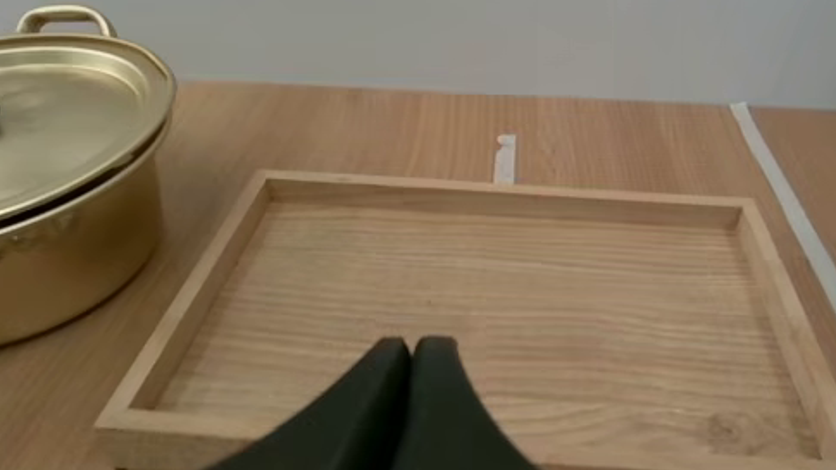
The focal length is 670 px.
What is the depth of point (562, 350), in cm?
27.7
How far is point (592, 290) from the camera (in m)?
0.307
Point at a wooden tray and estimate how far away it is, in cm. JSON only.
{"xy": [504, 286], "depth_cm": 30.7}
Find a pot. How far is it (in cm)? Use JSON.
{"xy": [38, 209], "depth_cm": 24.6}
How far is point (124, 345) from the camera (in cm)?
28.2
